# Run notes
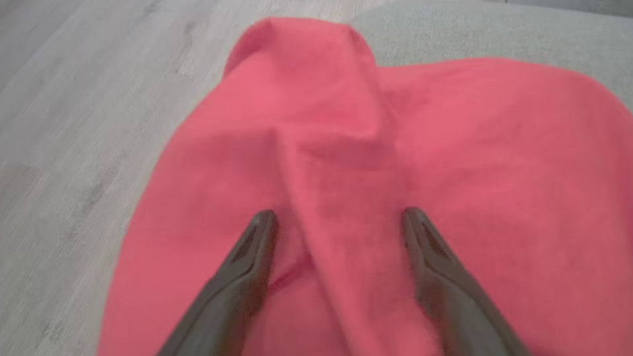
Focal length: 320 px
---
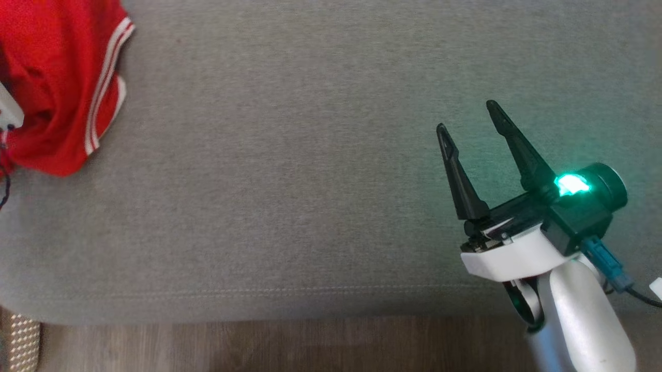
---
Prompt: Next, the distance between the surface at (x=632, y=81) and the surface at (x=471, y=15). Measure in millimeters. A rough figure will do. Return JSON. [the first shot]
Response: {"estimate_mm": 117}

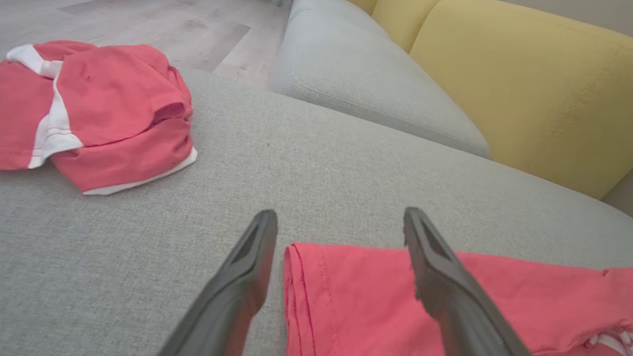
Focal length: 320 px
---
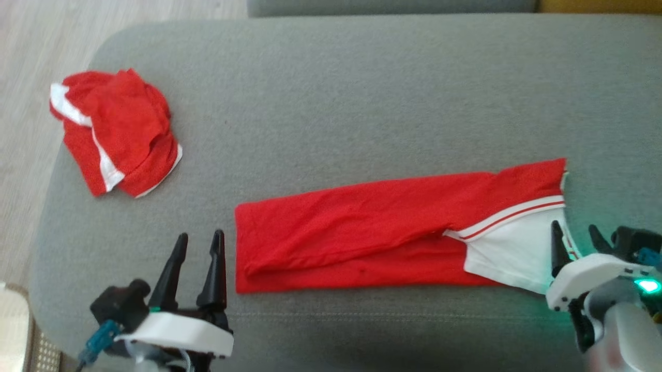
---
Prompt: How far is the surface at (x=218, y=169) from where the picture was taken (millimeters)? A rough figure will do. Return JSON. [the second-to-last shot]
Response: {"estimate_mm": 285}

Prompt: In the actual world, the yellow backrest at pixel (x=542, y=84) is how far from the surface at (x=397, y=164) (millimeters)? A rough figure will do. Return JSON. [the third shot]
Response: {"estimate_mm": 576}

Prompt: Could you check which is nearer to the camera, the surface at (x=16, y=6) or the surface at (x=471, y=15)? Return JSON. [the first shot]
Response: {"estimate": "surface at (x=471, y=15)"}

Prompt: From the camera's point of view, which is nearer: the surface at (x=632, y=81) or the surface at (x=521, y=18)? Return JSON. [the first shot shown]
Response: {"estimate": "surface at (x=632, y=81)"}

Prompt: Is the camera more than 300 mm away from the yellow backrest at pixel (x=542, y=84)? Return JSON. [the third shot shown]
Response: {"estimate": true}

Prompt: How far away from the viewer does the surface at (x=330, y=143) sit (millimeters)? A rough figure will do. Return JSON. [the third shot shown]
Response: {"estimate_mm": 384}

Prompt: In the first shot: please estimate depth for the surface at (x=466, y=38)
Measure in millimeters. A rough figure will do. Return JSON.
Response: {"estimate_mm": 223}

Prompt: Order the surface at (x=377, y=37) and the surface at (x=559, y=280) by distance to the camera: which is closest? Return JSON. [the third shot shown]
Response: {"estimate": "surface at (x=559, y=280)"}

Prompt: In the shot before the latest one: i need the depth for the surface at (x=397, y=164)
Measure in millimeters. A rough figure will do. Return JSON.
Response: {"estimate_mm": 390}

